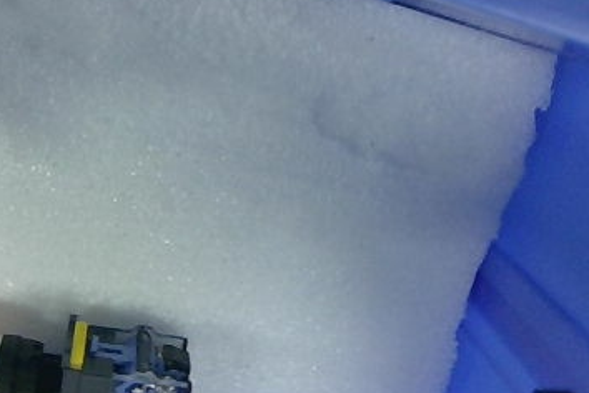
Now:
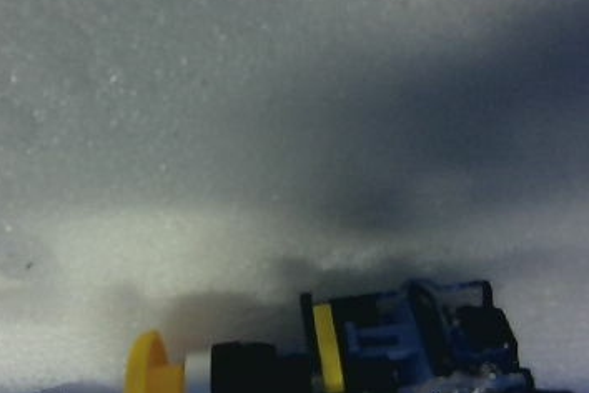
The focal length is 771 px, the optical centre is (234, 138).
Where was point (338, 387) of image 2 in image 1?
[78, 366]
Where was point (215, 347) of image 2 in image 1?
[5, 335]
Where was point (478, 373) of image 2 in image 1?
[162, 377]
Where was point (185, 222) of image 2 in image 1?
[12, 249]
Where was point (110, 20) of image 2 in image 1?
[13, 112]
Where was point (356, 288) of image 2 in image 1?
[106, 324]
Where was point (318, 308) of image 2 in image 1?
[79, 323]
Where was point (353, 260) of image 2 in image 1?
[109, 303]
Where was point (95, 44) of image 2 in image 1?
out of view
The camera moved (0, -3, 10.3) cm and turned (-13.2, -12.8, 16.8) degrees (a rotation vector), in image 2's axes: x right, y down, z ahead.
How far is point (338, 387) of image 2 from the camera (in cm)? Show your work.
Match in image 1: (78, 366)
Lens distortion: small
Without the rotation = (78, 366) rotated by (13.2, 12.8, -16.8) degrees = (297, 191)
Parallax in y = 191 − 387 = -196 px
Pixels from centre = 191 − 138 = 53 px
Depth = (focal length × move down − pixels from centre × move ahead) / parallax = (771 × (-3) − 53 × 10.3) / (-196) = (-2313 − 545.9) / (-196) = -2858.9 / (-196) = 14.6 cm
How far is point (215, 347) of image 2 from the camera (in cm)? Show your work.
Match in image 1: (5, 335)
Lens distortion: small
Without the rotation = (5, 335) rotated by (13.2, 12.8, -16.8) degrees = (223, 181)
Parallax in y = 181 − 347 = -166 px
Pixels from centre = 181 − 138 = 43 px
Depth = (focal length × move down − pixels from centre × move ahead) / parallax = (771 × (-3) − 43 × 10.3) / (-166) = (-2313 − 442.9) / (-166) = -2755.9 / (-166) = 16.6 cm
